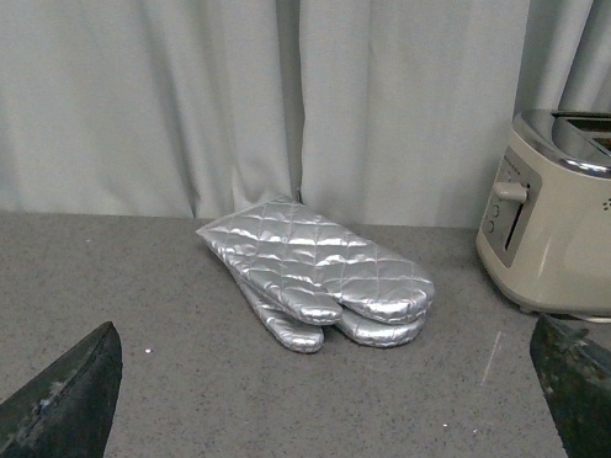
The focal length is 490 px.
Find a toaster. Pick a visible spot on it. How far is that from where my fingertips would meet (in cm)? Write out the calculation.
Where the fingertips would meet: at (324, 331), depth ≈ 10.2 cm
Toaster: at (574, 229), depth ≈ 46.6 cm
Ahead = object depth - fingertip depth = 46.6 - 10.2 = 36.4 cm
Right of the fingertips ≈ 27.7 cm
Down from the fingertips ≈ -3.1 cm
Total distance = sqrt(ahead^2 + right^2 + down^2) = sqrt(36.4^2 + 27.7^2 + (-3.1)^2) = 45.8 cm
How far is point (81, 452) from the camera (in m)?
0.081
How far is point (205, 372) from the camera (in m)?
0.457
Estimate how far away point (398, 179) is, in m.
0.660
